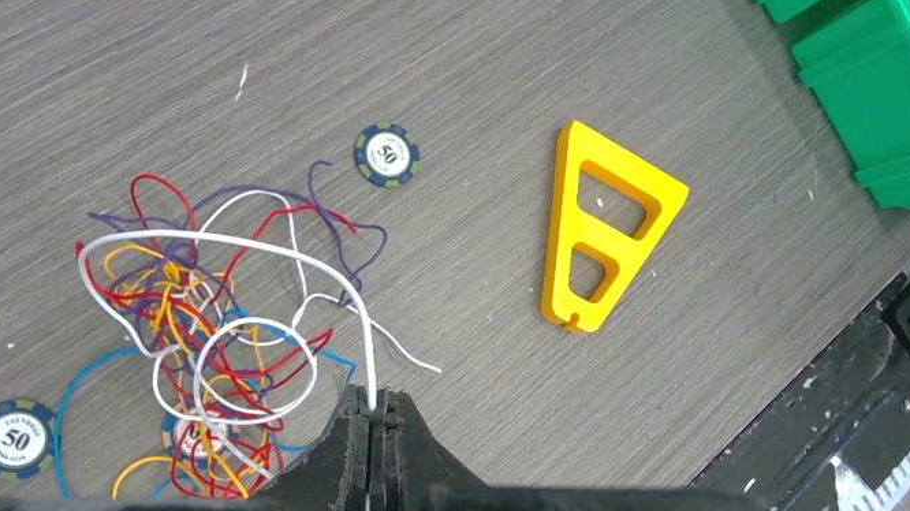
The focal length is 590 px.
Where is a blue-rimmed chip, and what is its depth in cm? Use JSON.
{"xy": [388, 157], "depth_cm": 35.9}
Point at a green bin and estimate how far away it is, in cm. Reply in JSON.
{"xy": [883, 62], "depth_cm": 39.9}
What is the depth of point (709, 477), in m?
0.403
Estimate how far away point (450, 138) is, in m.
0.373
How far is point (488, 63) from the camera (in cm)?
38.3
